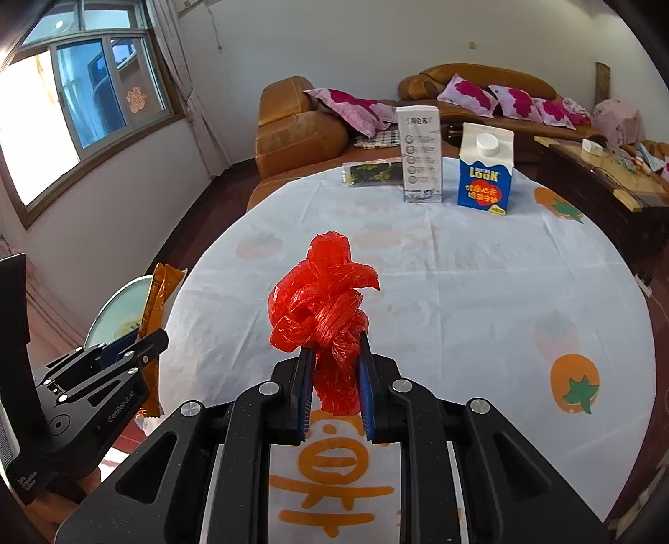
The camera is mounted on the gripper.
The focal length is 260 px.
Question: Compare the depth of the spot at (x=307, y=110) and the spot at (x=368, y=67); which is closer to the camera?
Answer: spot at (x=307, y=110)

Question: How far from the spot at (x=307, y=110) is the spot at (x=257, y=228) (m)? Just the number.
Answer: 1.158

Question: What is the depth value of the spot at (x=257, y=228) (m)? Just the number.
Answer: 0.348

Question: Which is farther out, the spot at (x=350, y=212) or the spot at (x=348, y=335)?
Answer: spot at (x=350, y=212)

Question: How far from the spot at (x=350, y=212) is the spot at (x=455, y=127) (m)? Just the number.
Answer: 1.719

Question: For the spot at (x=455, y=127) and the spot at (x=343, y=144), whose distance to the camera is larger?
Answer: spot at (x=455, y=127)

